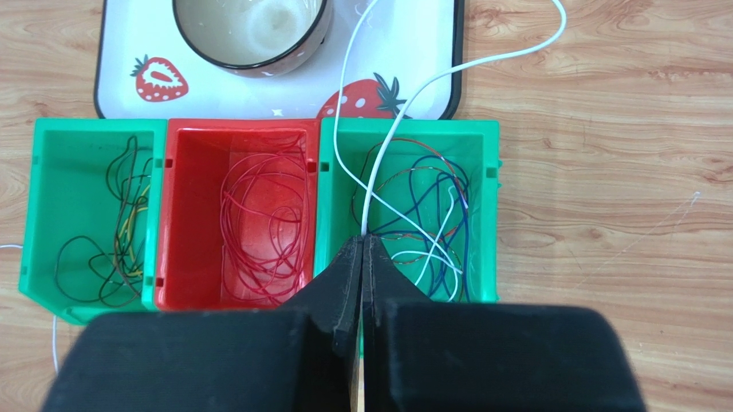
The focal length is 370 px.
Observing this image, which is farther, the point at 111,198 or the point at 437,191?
the point at 111,198

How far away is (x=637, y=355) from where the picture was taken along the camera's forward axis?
11.36 inches

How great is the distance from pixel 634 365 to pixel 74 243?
48.0 centimetres

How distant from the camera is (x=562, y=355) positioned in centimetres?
3.1

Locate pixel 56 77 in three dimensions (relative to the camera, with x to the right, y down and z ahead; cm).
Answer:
(-32.9, -13.7, 39.4)

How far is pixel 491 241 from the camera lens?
0.775ft

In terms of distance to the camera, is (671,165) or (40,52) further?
(40,52)

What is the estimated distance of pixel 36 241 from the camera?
29.3 cm

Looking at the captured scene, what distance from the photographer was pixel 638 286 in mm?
292

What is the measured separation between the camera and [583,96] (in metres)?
0.31

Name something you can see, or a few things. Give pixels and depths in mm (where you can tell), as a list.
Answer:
- red bin (185, 142): 285 mm
- white cable (482, 60)

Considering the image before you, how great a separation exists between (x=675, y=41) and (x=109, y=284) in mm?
544

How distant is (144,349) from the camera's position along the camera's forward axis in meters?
0.03

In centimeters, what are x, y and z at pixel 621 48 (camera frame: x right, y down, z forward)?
(21.7, -13.0, 30.5)

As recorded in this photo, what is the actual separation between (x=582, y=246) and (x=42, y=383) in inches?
20.93

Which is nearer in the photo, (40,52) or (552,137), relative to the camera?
(552,137)

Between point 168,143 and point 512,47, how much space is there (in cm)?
29.6

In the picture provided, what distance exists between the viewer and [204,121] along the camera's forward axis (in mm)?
273
